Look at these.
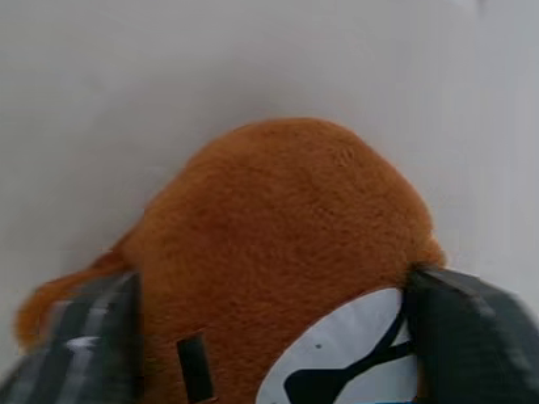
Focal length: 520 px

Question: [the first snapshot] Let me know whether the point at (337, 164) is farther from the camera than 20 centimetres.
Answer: Nope

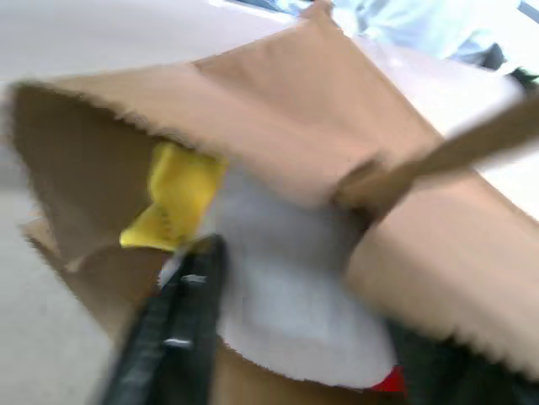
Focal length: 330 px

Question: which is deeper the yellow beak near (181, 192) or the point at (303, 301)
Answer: yellow beak near (181, 192)

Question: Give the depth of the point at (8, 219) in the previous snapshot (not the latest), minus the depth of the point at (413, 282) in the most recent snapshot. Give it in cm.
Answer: 4.0

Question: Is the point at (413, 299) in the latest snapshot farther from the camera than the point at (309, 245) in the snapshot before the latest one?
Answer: Nope

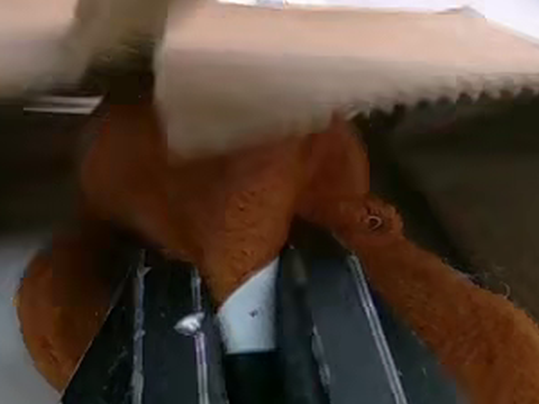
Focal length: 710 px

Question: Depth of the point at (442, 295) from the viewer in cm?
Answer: 9.3

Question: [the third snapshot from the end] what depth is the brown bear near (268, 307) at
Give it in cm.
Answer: 9.0

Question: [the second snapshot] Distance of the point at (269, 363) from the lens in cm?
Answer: 8.7

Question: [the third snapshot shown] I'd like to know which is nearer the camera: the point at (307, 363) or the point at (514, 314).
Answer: point at (307, 363)

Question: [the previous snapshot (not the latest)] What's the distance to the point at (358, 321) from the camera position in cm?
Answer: 8.4

